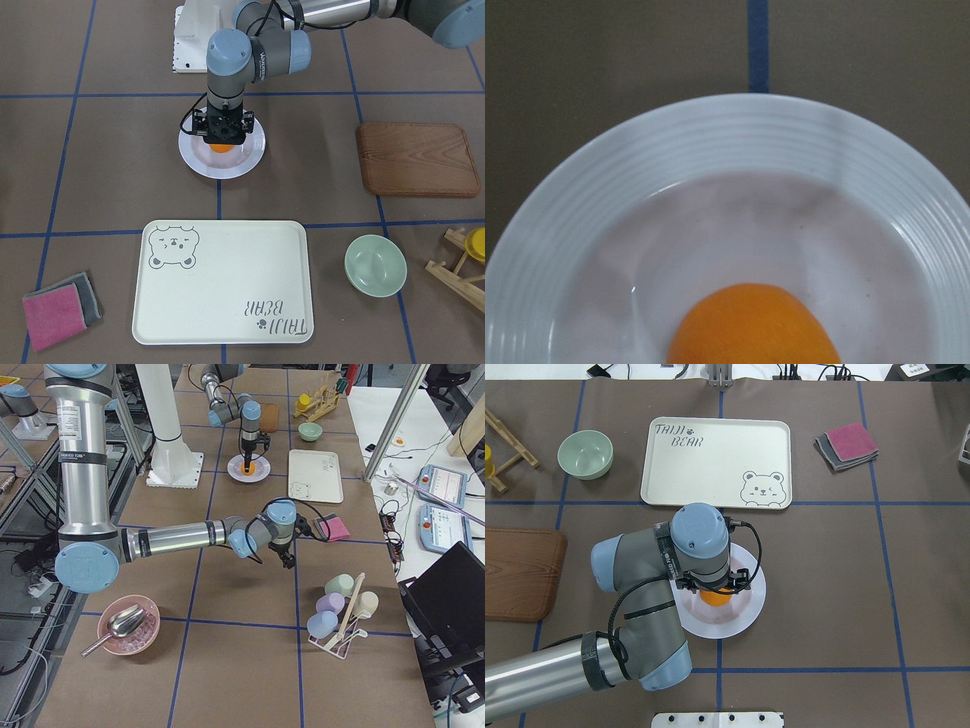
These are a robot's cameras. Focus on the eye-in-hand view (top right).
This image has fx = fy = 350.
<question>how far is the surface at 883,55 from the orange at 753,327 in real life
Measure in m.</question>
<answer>Around 0.141 meters.</answer>
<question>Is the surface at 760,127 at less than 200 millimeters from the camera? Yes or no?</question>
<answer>Yes.</answer>
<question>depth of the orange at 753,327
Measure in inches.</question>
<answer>Around 5.2 inches.</answer>
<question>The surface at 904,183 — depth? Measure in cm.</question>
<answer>Around 14.2 centimeters.</answer>
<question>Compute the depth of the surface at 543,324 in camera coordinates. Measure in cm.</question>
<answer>Around 14.0 centimeters.</answer>
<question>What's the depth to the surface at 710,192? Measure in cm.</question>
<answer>Around 14.8 centimeters.</answer>
